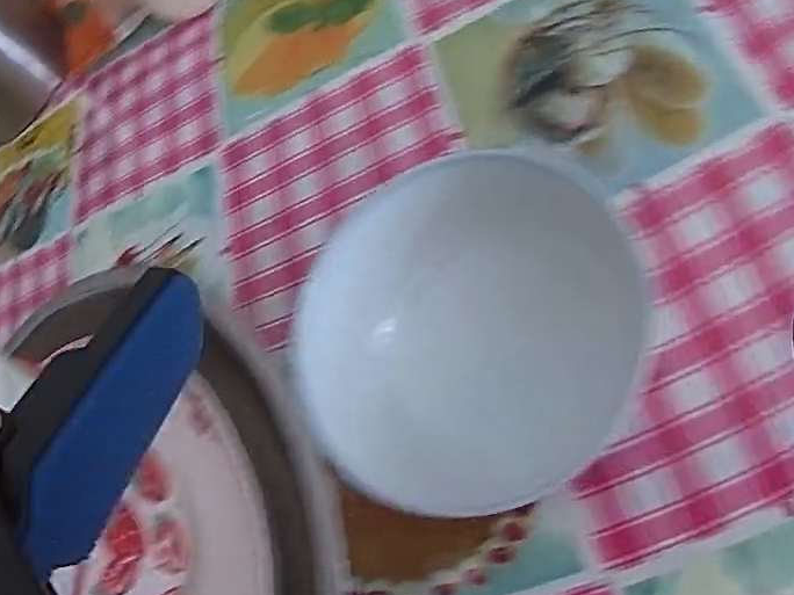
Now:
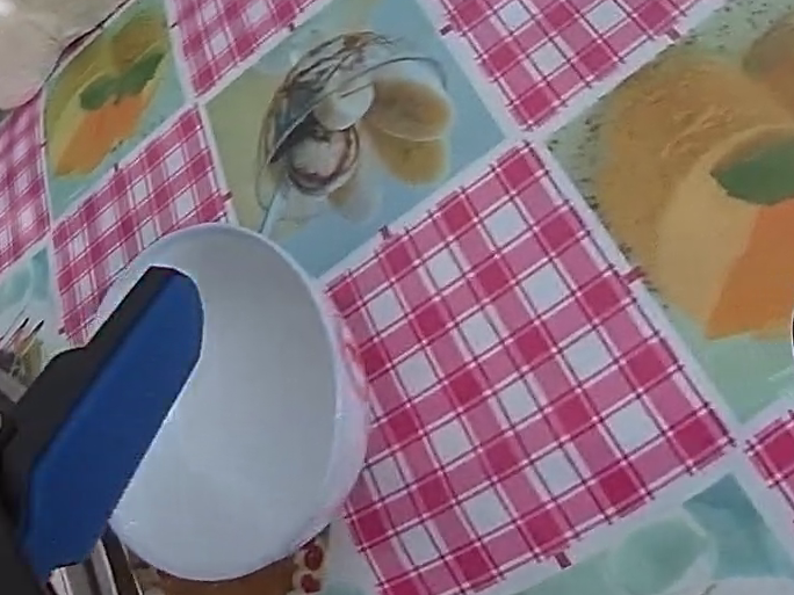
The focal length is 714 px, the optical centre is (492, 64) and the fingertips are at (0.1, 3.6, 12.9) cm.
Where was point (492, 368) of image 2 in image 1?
[741, 323]
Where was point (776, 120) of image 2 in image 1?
out of view
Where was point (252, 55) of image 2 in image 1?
[489, 3]
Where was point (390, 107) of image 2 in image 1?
[646, 71]
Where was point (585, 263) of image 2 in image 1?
out of view
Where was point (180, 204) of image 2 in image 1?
[396, 138]
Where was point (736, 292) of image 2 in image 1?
out of view
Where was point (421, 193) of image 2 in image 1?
[679, 154]
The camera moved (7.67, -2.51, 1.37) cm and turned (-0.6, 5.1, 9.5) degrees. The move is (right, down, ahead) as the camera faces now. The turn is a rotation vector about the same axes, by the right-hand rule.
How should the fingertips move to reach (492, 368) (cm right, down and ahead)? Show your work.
In image 1: (741, 323)
Lens distortion: too large to triangulate
Estimated depth ≈ 21.0 cm
Right of the camera ≈ 0.0 cm
Down from the camera ≈ 9.6 cm
From the fingertips = (right, down, depth) − fingertips = (0.0, 9.6, 21.0) − (0.1, 3.6, 12.9) = (-0.1, 6.0, 8.1) cm
Would closing now pinch that exact spot? no
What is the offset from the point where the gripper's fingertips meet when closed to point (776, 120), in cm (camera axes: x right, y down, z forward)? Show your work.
In image 1: out of view, so can't triangulate
Estimated depth ≈ 21.3 cm
Right of the camera ≈ 9.0 cm
Down from the camera ≈ 1.8 cm
From the fingertips = (right, down, depth) − fingertips = (9.0, 1.8, 21.3) − (0.1, 3.6, 12.9) = (8.9, -1.8, 8.4) cm
Would closing now pinch that exact spot? no
